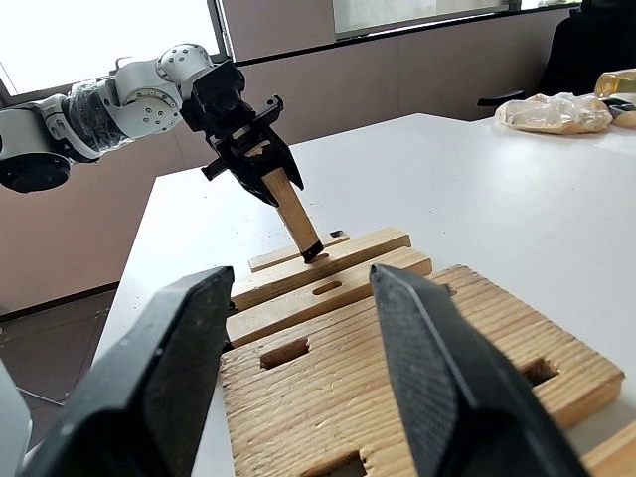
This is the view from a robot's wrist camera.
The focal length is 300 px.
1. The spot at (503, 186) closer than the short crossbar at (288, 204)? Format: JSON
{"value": false}
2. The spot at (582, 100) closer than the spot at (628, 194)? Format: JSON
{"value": false}
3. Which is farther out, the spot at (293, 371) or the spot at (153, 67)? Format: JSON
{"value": "spot at (153, 67)"}
